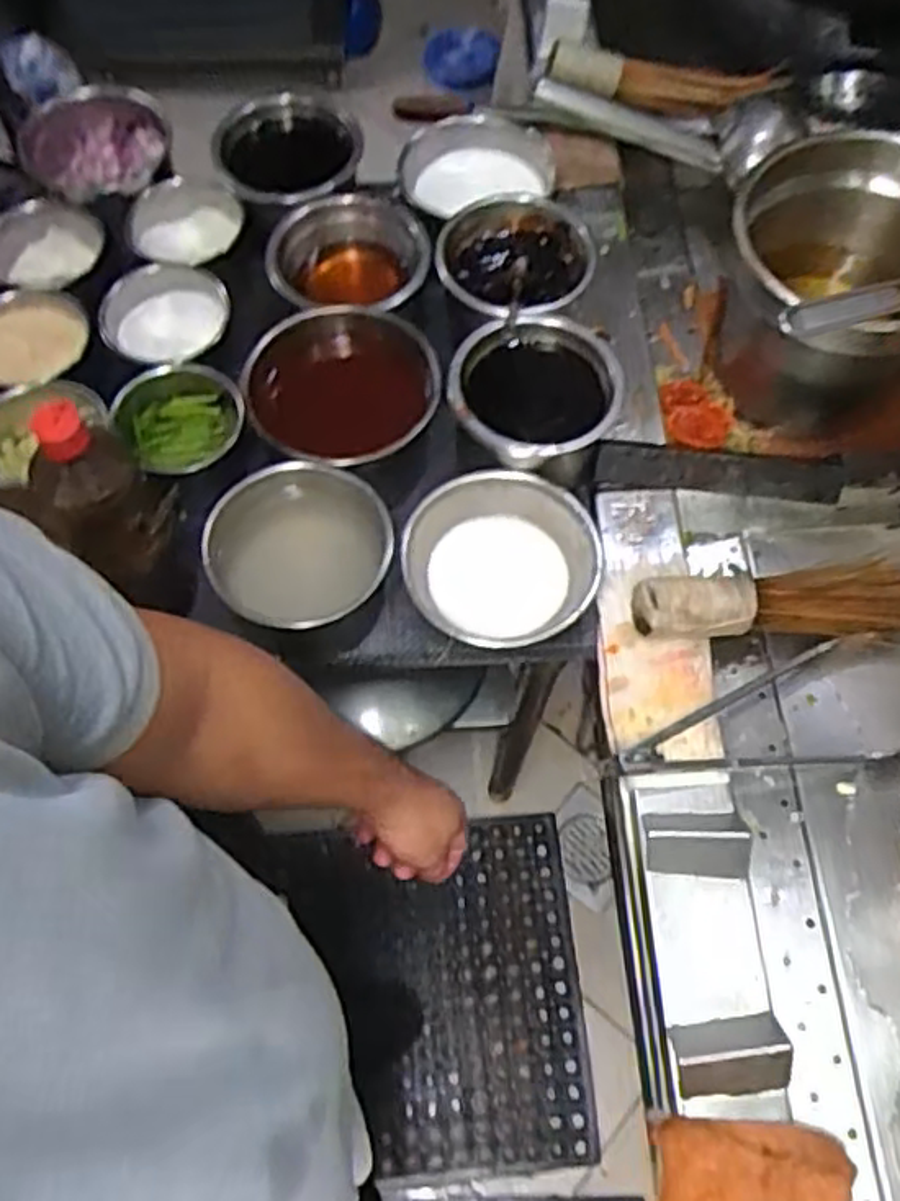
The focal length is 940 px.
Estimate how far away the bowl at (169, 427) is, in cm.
89.2
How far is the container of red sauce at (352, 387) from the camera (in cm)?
88.0
